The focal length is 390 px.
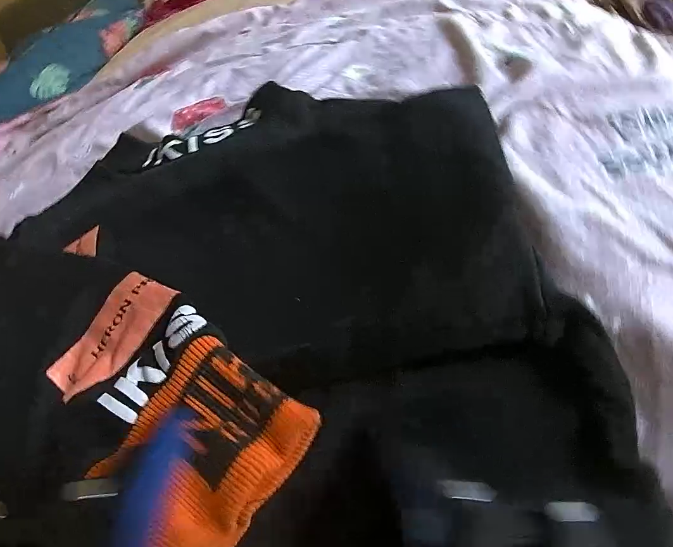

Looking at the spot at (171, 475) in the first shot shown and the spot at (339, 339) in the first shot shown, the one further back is the spot at (339, 339) in the first shot shown.
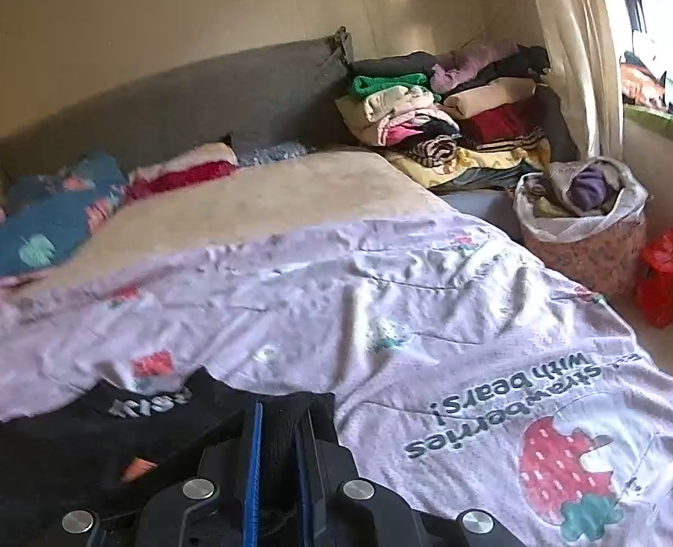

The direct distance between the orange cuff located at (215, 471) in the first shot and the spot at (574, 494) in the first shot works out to 10 centimeters.
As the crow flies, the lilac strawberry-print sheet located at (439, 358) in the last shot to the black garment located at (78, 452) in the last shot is 37 centimeters.
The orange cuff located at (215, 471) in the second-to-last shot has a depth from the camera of 9 centimeters.
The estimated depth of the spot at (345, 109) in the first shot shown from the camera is 23 centimeters.
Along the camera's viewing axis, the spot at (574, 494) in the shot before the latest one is 8 centimeters out.
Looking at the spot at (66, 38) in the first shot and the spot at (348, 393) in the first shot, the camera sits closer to the spot at (348, 393) in the first shot.
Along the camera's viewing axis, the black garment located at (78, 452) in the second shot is 28 centimeters out.
